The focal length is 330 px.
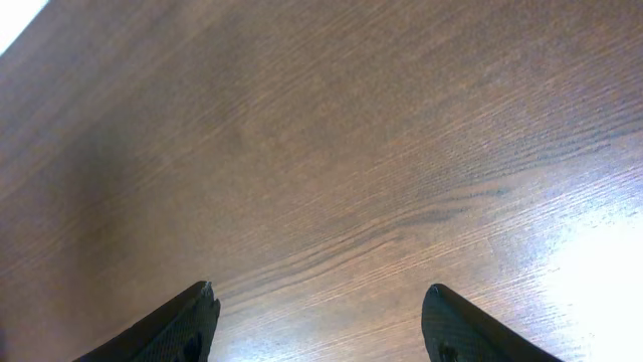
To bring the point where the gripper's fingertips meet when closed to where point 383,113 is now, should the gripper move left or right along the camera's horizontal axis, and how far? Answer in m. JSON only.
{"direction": "right", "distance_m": 0.057}

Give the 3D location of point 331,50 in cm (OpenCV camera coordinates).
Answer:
(1.1, -11.7, 29.5)

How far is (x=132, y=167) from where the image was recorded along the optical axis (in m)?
0.377

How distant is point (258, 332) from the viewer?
356mm

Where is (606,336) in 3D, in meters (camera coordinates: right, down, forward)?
(0.233, 0.127, 0.263)

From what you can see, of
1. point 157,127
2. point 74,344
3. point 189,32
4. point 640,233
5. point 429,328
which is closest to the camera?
point 429,328

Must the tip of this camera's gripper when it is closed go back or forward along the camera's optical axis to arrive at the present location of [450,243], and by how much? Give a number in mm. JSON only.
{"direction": "forward", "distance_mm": 192}

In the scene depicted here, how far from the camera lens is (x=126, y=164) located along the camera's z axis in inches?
14.94

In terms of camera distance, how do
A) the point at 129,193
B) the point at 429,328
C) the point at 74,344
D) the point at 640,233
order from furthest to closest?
1. the point at 74,344
2. the point at 129,193
3. the point at 640,233
4. the point at 429,328

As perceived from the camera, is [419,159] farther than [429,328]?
Yes

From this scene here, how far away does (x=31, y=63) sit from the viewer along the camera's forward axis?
401 millimetres

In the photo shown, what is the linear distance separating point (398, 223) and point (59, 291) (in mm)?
464

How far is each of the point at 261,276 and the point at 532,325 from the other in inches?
10.03

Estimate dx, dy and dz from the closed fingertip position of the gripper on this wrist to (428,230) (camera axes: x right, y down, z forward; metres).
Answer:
(0.098, 0.010, 0.196)

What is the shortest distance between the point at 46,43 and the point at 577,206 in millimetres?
580

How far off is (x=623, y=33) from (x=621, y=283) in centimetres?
18.9

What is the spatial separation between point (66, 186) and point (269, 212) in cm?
28.4

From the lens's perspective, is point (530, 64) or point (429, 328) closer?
point (429, 328)

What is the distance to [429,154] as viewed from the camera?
0.282 metres

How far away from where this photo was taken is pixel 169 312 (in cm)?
7.1

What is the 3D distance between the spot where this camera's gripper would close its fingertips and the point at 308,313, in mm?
262

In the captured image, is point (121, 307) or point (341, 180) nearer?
point (341, 180)

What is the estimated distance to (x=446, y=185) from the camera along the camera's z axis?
0.924 ft

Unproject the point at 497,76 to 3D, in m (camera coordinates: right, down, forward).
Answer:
(0.144, -0.083, 0.260)

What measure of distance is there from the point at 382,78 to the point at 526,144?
129 mm

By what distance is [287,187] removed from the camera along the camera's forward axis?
0.324 metres

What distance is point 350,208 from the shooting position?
1.013ft
